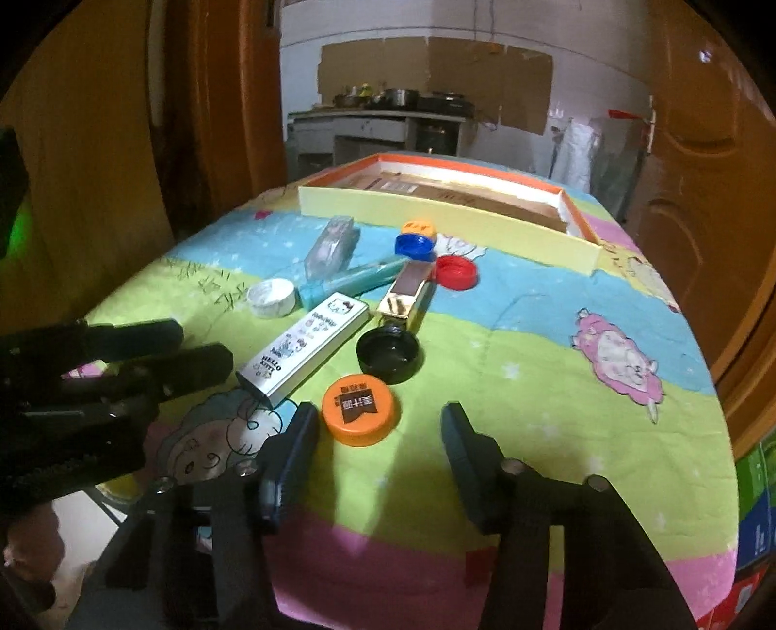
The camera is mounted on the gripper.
[request] width check, the orange cap near (359, 407) vs 1 cm: is it wider
Return a boolean.
[reply] true
